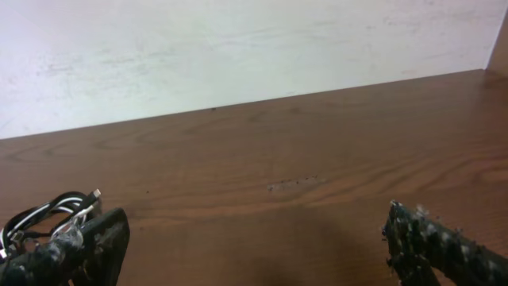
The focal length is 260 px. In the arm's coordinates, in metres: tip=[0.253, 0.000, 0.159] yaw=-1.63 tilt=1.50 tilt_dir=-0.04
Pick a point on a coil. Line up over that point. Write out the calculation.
Coil: at (48, 214)
Where the gripper would land: below the image
Offset right in the image ≈ -0.322 m
Offset up in the image ≈ 0.200 m
Image right, in the arm's axes = (cos(yaw), sin(yaw)) = (cos(-1.63), sin(-1.63)) = (-0.059, -0.998)
Image up, in the arm's axes = (-sin(yaw), cos(yaw)) = (0.998, -0.059)
Move = offset right · image right + offset up · image up = -0.322 · (-0.059, -0.998) + 0.200 · (0.998, -0.059) = (0.219, 0.310) m
Target = tip + move = (0.253, 0.000) + (0.219, 0.310) = (0.472, 0.310) m
Length of the move = √(0.219² + 0.310²) = 0.380 m
Lined up before moving (within 0.02 m)? 0.380 ≥ 0.02, so no
